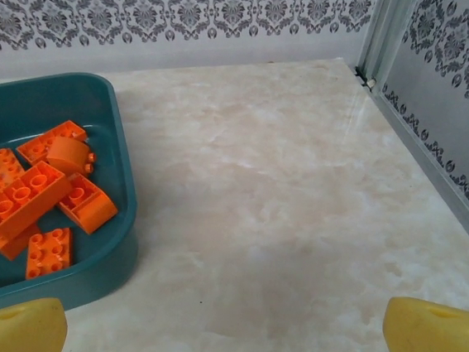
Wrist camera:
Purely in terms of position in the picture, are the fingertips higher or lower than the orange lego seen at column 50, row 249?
The fingertips are lower in the picture.

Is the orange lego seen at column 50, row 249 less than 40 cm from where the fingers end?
yes

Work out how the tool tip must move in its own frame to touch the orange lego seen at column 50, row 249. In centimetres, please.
The hand-frame displacement from the fingertips to the orange lego seen at column 50, row 249 is 13.6 cm to the left, 7.9 cm down and 14.1 cm forward.

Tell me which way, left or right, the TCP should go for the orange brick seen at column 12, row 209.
Easy: left.

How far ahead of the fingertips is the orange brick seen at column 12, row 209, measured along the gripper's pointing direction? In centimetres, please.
The orange brick seen at column 12, row 209: 14.9 cm.

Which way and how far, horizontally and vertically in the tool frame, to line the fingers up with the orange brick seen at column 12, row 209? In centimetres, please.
Go 16.1 cm to the left and 4.7 cm down.

